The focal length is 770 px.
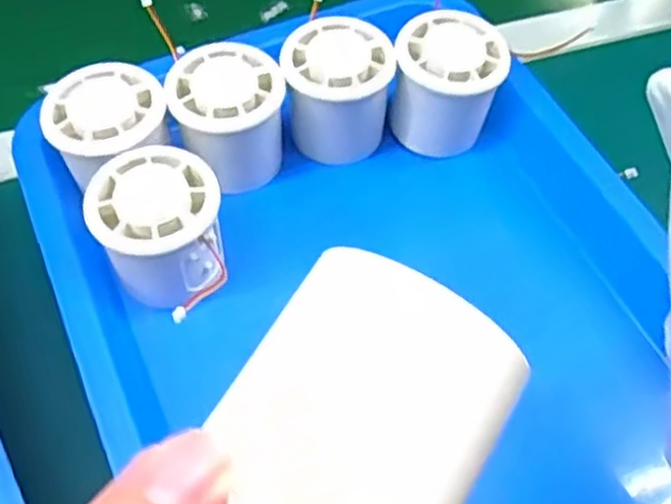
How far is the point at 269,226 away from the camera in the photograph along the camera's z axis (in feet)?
1.309

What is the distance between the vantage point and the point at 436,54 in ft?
1.260

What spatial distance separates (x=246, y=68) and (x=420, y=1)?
12.5 centimetres

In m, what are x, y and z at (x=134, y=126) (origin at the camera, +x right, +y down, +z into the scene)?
(-0.093, -0.058, 0.356)

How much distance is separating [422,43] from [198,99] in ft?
0.379

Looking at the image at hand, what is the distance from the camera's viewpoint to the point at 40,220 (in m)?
0.357

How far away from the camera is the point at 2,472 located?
0.973 ft

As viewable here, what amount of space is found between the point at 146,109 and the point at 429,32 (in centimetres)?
14.7

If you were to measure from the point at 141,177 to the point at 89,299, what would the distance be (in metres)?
0.058

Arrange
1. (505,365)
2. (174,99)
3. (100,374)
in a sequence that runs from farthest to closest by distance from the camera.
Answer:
(174,99) > (100,374) > (505,365)

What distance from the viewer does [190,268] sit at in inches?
13.57

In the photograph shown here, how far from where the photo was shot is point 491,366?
5.77 inches

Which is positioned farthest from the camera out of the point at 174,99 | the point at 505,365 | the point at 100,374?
the point at 174,99

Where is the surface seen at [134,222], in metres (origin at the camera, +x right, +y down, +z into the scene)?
(-0.085, -0.013, 0.326)

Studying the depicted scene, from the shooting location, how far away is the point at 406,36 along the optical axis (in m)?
0.389

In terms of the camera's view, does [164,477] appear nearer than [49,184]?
Yes

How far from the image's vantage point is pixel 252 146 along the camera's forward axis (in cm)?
37.7

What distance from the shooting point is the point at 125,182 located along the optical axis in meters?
0.336

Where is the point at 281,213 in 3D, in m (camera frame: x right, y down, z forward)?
(-0.028, -0.020, 0.404)

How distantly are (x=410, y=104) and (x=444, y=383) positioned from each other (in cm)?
26.9

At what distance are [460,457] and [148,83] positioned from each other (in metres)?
0.280

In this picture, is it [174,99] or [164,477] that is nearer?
[164,477]

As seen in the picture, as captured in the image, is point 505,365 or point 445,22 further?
point 445,22
